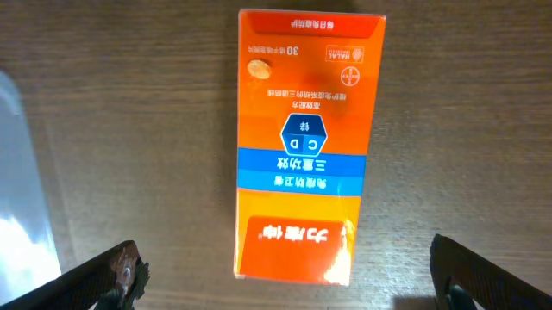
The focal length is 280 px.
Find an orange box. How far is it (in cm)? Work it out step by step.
Position in the image: (311, 51)
Edges: (238, 144), (366, 150)
Span in pixels = √((366 − 238)² + (150 − 144)²) = 128 px
True span ≈ 6.5 cm
Distance = focal length × true span / span in pixels = 280 × 6.5 / 128 = 14.2 cm
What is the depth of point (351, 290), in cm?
20.4
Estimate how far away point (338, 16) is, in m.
0.128
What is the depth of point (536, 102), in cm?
16.7
